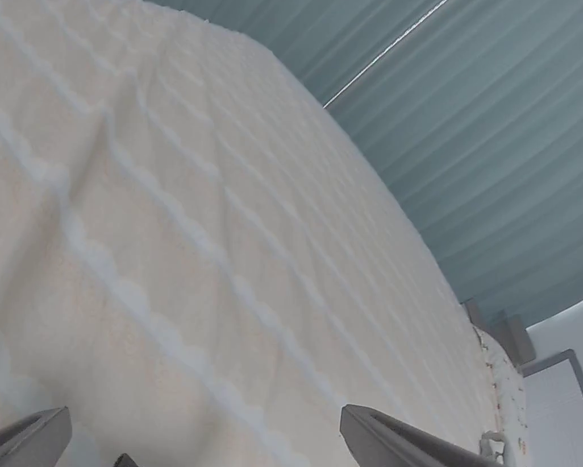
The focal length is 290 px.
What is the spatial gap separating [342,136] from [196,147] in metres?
0.860

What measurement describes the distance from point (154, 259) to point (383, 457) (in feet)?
0.510

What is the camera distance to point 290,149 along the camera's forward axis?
0.487 meters

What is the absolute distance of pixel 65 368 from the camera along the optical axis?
95mm

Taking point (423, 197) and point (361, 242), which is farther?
point (423, 197)

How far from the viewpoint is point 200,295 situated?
18.2 centimetres

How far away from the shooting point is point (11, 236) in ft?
0.326

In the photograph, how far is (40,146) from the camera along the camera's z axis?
0.457ft

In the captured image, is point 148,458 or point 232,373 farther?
point 232,373

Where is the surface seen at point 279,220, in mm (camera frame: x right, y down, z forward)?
(-13, -14, 320)

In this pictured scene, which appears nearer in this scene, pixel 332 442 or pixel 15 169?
pixel 15 169

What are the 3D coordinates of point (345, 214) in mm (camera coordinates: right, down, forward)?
(92, -33, 522)

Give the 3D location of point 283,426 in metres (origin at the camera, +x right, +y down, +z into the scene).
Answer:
(0.001, 0.131, 0.180)

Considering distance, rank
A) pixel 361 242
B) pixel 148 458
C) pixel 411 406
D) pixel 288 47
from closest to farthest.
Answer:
pixel 148 458 → pixel 411 406 → pixel 361 242 → pixel 288 47

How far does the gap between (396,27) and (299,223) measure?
1.313 m

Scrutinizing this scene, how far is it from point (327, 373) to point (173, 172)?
21.7 centimetres

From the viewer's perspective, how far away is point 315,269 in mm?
326

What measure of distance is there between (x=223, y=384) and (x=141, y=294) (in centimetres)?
7.3

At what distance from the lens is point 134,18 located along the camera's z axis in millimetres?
359

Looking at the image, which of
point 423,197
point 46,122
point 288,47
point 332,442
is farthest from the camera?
point 423,197

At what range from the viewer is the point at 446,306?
0.942 m

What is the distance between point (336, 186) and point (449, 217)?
1167 mm

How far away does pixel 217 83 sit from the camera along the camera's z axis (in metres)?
0.430
